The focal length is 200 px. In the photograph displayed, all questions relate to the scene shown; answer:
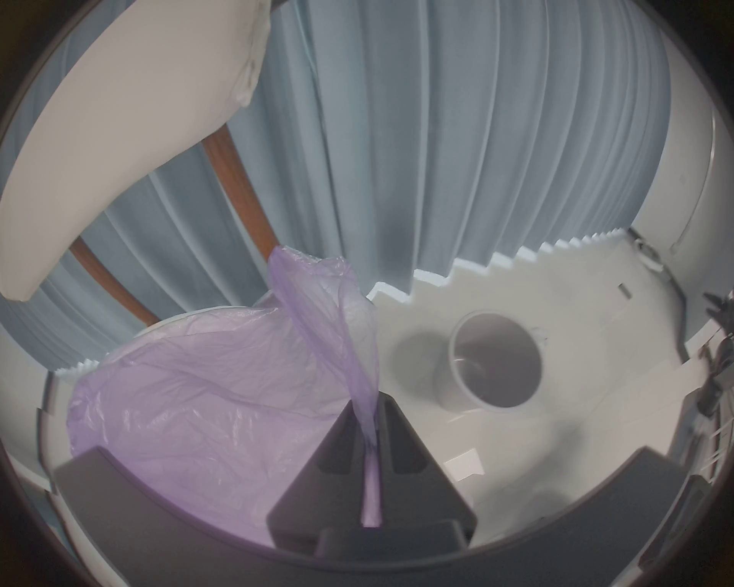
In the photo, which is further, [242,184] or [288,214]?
[288,214]

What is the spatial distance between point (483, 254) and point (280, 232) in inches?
30.02

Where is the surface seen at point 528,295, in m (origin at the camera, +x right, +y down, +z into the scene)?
(0.705, 0.009, 0.710)

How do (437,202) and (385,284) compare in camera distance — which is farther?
(385,284)

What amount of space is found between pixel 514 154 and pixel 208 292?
1.09 meters

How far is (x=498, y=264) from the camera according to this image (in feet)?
2.73

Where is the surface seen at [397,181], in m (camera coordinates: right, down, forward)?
(0.080, -0.284, 0.456)

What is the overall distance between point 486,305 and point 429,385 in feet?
1.30

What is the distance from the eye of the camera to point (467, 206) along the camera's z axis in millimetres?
524

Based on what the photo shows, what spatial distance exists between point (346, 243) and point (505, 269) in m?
0.76

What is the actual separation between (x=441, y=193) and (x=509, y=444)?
0.77 meters

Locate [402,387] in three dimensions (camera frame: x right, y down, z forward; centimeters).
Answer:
(10.9, 27.8, 54.7)

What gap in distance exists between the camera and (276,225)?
457 millimetres

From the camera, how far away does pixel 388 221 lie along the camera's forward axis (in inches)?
21.75

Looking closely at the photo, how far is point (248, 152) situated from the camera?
0.31 m

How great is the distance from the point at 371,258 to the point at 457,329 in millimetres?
363

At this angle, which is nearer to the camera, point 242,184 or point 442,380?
point 242,184

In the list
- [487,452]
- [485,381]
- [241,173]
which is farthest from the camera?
[485,381]

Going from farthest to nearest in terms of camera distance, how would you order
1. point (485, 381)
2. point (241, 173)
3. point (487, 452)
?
point (485, 381) → point (487, 452) → point (241, 173)

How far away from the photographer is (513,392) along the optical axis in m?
0.37

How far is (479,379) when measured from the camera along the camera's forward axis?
0.53 metres

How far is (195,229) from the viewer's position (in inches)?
14.32

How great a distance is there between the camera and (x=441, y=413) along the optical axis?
489 mm
